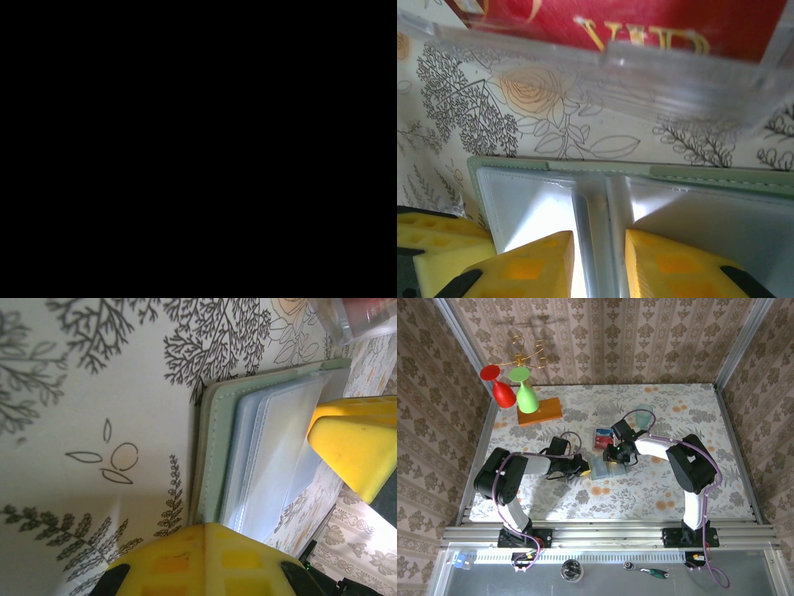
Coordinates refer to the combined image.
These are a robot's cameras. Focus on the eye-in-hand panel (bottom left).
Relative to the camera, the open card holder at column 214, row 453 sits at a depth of 0.079 m.
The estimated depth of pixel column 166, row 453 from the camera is 0.067 m.
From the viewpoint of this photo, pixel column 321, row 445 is 0.119 m away.
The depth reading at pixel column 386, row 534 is 0.614 m.
